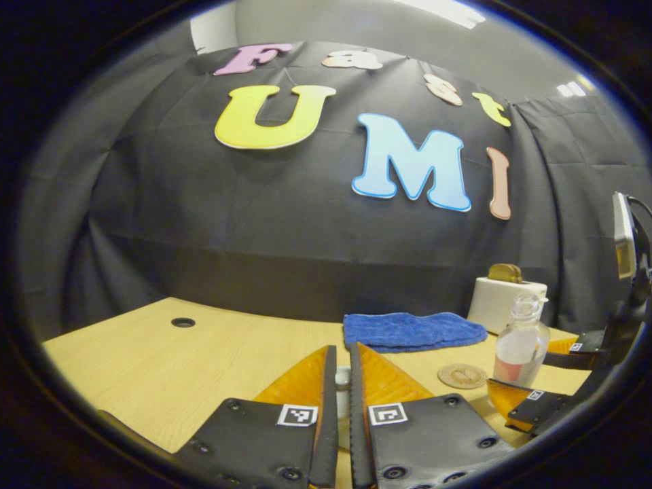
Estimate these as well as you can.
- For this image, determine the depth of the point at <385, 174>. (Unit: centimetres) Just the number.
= 54.9
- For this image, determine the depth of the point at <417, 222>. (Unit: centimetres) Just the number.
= 54.9
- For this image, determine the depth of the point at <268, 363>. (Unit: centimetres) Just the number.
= 29.9
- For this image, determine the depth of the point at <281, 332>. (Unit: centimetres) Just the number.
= 44.0
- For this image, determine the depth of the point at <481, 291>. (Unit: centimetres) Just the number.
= 50.2
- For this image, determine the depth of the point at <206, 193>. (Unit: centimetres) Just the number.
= 51.1
